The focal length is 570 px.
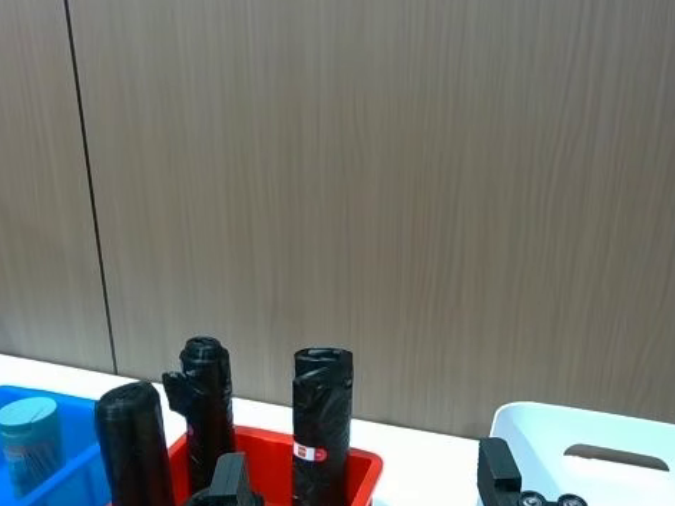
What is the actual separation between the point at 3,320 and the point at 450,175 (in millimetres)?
634

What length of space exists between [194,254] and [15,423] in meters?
0.254

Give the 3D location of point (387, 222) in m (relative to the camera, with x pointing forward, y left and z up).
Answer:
(0.573, -0.051, 0.030)

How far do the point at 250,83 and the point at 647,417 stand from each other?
0.517 metres

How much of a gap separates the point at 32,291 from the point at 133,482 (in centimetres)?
47.7

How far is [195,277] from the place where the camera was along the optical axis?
0.662 metres

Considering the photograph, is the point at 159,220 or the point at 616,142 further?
the point at 159,220

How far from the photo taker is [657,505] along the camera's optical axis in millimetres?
428

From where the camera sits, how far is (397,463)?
1.850 feet

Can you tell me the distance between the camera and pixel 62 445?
51.3cm

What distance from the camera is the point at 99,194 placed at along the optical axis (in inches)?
26.51

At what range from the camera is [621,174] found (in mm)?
487

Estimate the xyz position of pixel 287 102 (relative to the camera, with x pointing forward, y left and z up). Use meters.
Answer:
(0.574, 0.050, 0.150)

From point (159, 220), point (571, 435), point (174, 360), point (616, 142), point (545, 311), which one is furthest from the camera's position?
point (174, 360)

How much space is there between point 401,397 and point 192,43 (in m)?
0.437

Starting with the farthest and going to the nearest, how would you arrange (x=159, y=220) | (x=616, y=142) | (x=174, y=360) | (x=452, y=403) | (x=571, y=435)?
(x=174, y=360)
(x=159, y=220)
(x=452, y=403)
(x=616, y=142)
(x=571, y=435)

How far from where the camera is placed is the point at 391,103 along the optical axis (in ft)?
1.770

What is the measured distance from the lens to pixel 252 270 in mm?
637

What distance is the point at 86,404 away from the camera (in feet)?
1.735

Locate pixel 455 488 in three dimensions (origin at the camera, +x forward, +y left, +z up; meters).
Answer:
(0.524, -0.112, -0.225)

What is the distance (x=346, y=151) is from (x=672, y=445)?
0.382 metres

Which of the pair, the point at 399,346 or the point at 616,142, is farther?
the point at 399,346

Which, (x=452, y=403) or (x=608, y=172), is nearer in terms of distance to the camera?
(x=608, y=172)
